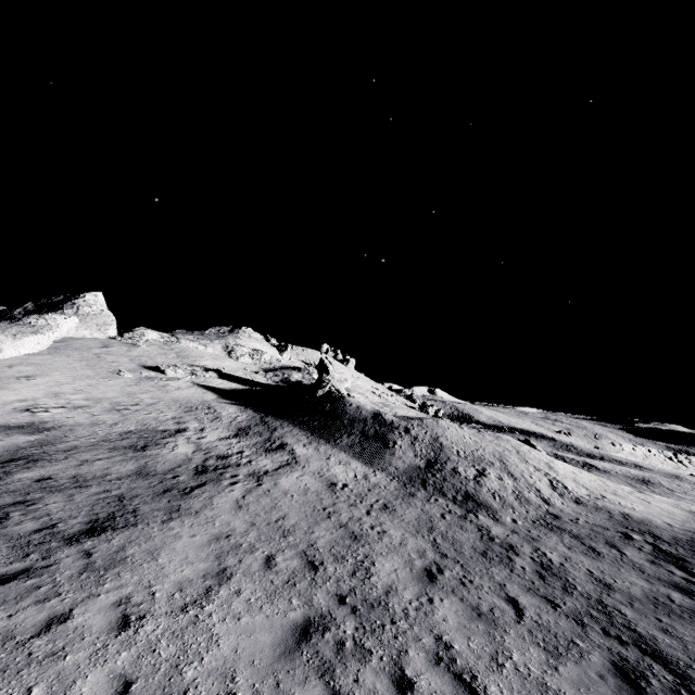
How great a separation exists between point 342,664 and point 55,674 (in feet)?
13.6

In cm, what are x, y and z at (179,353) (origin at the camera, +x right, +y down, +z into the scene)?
(-1934, 69, 4006)

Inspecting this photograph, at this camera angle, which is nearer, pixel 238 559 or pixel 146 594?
pixel 146 594

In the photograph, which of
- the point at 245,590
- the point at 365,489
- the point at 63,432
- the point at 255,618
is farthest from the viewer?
the point at 63,432

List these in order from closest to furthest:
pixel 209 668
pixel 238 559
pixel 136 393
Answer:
pixel 209 668, pixel 238 559, pixel 136 393

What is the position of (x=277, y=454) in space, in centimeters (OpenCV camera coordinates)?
(-378, 577, 1875)

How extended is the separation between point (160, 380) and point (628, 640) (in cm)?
3123

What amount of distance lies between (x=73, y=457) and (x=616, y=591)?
18.9m

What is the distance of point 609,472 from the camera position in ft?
222

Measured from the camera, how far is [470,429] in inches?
1189

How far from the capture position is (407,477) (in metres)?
17.7

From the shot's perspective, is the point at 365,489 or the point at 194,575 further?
the point at 365,489

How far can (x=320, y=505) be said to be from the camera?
12.8 metres

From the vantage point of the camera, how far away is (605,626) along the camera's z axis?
767cm

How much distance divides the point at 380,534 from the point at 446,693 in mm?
5653

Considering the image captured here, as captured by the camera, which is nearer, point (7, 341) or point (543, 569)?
point (543, 569)

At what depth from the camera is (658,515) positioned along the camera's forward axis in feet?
57.9

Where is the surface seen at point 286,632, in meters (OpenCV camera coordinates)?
(-1.13, 5.24, 6.38)

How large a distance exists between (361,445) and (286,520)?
10.4 metres

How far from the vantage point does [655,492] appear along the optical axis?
55.5 m

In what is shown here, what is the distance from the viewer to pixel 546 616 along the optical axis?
307 inches

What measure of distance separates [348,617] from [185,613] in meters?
3.12

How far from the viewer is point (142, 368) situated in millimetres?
31266
